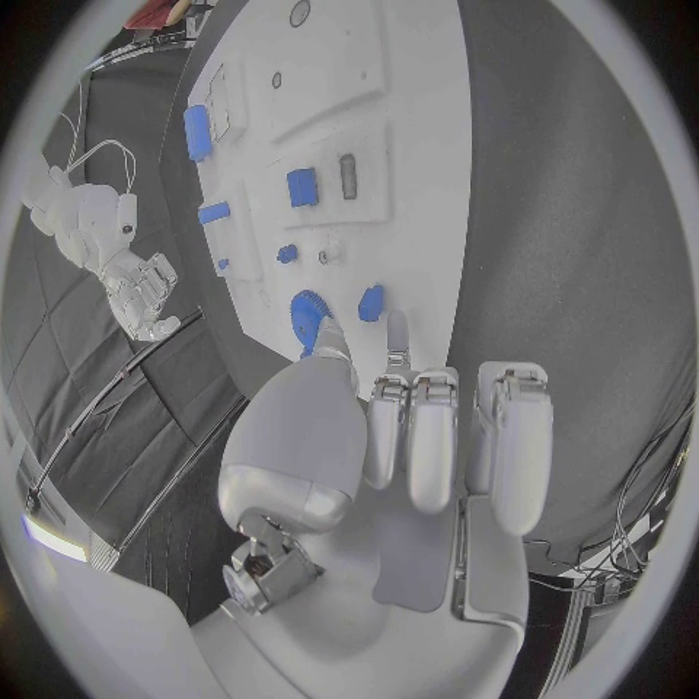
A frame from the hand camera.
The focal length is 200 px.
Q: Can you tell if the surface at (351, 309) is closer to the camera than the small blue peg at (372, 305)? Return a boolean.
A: false
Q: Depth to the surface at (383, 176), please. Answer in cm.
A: 10.5 centimetres
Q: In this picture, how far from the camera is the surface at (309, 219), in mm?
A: 150 millimetres
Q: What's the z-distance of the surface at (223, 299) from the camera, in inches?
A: 15.5 inches
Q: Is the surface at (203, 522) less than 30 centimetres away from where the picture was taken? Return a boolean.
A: false
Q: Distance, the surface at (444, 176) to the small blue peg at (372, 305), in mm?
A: 87 millimetres
